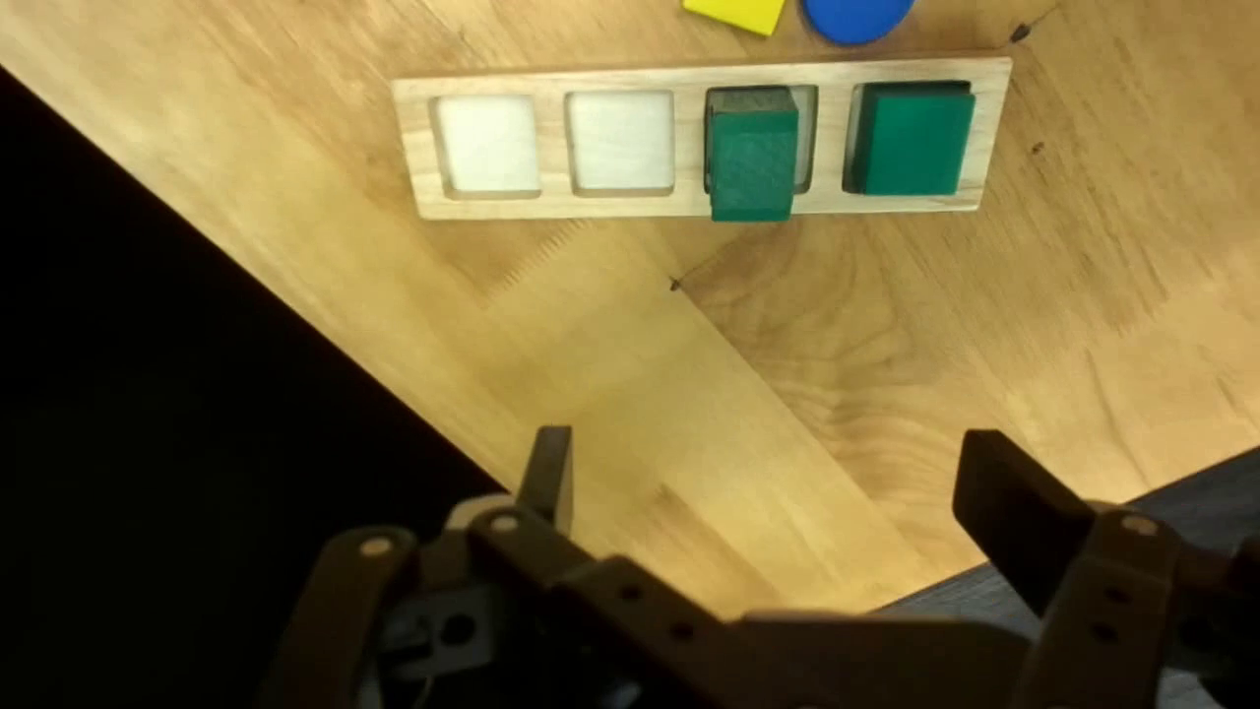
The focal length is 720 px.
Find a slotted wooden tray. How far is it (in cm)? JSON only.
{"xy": [554, 149], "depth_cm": 27.0}
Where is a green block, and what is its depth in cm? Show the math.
Position in the image: (754, 161)
Endpoints: (752, 89), (752, 221)
Apparent span = 221 - 89 = 132 px
Actual span ≈ 4.3 cm
Distance = focal length × actual span / apparent span = 720 × 4.3 / 132 = 23.5 cm
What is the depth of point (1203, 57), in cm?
24.6
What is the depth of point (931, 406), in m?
0.333
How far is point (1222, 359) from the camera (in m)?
0.307
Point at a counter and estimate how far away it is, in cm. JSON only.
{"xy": [630, 363], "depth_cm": 33.4}
